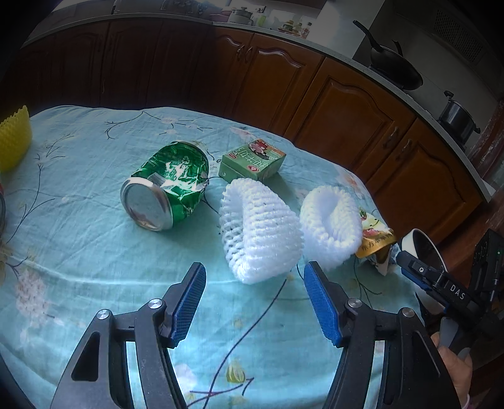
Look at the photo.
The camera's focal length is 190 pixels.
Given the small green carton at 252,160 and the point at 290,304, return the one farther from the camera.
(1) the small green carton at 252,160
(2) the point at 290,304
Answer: 1
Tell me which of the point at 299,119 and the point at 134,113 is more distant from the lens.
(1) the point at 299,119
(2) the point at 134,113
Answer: 1
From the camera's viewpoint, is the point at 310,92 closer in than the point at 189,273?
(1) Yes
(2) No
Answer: 2
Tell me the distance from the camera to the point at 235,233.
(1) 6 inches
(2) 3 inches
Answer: 1
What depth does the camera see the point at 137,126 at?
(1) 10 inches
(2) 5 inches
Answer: 1
